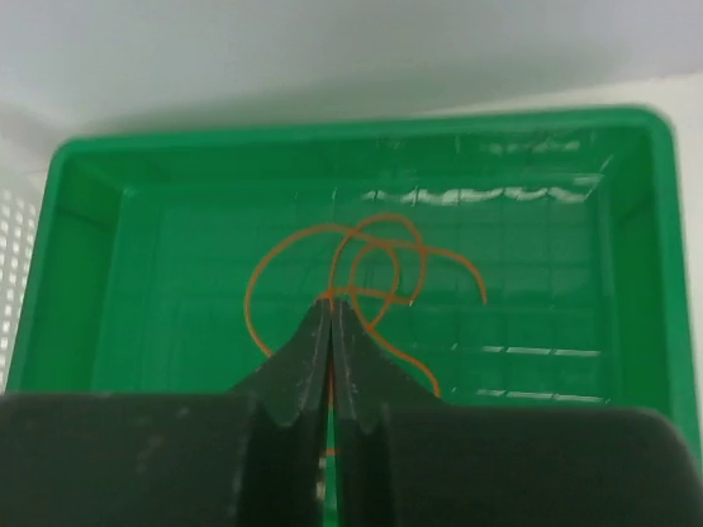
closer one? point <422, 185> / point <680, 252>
point <680, 252>

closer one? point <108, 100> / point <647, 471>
point <647, 471>

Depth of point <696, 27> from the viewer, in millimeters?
294

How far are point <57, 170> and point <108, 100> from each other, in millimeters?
59

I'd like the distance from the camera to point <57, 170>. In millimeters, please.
327

